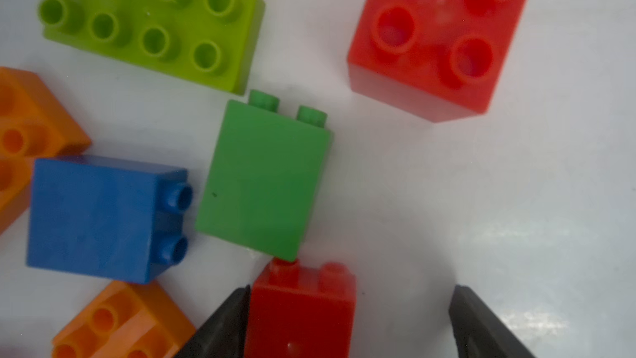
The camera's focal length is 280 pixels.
**Question:** Gripper-frame vertical error to the green brick at [265, 178]?
A) down: 4.3cm
B) up: 4.3cm
**Answer:** B

**Question:** Gripper-frame vertical error to the blue brick at [95, 218]?
A) up: 3.3cm
B) down: 3.3cm
**Answer:** A

**Question:** Gripper-frame vertical error to the lime long brick at [152, 15]?
A) down: 8.3cm
B) up: 8.3cm
**Answer:** B

**Question:** Gripper-frame vertical error to the red square brick at [438, 19]?
A) up: 8.4cm
B) down: 8.4cm
**Answer:** A

